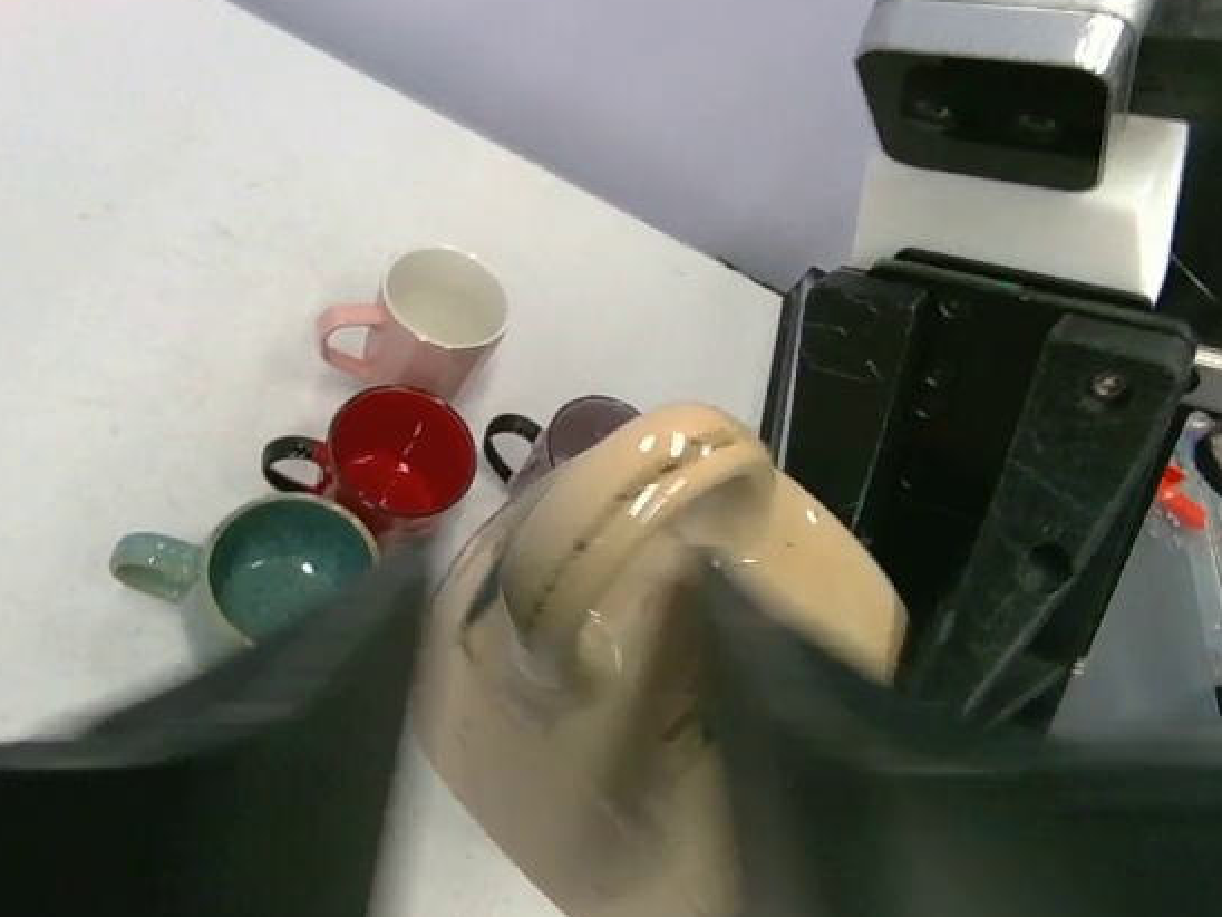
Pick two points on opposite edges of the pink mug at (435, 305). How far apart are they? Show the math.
Physical size ~ 11.1 cm
Opposite edges: (363, 378), (480, 261)
Size in the image = sqrt((480 - 363)**2 + (378 - 261)**2) = 165 px
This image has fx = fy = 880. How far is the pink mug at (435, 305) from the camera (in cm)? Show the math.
Distance = focal length * physical size / size in the image = 880 * 11.1 / 165 = 59.2 cm
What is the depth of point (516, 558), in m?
0.124
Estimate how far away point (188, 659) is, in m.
0.496
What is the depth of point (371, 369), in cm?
58.3
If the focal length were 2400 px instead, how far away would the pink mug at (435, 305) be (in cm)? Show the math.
Distance = focal length * physical size / size in the image = 2400 * 11.1 / 165 = 161.5 cm
